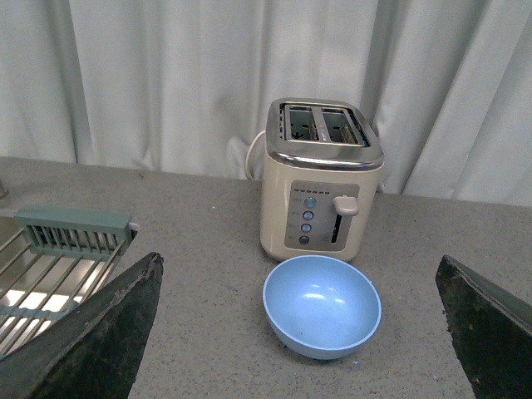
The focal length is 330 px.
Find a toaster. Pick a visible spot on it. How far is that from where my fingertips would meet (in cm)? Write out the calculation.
Where the fingertips would meet: at (299, 264), depth ≈ 10.2 cm
Toaster: at (324, 157), depth ≈ 39.7 cm
Ahead = object depth - fingertip depth = 39.7 - 10.2 = 29.5 cm
Right of the fingertips ≈ 6.0 cm
Down from the fingertips ≈ -7.4 cm
Total distance = sqrt(ahead^2 + right^2 + down^2) = sqrt(29.5^2 + 6.0^2 + (-7.4)^2) = 31.0 cm
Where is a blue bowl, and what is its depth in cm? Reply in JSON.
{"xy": [322, 305], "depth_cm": 43.4}
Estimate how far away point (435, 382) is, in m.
0.36
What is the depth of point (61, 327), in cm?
6.7
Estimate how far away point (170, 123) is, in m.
0.63
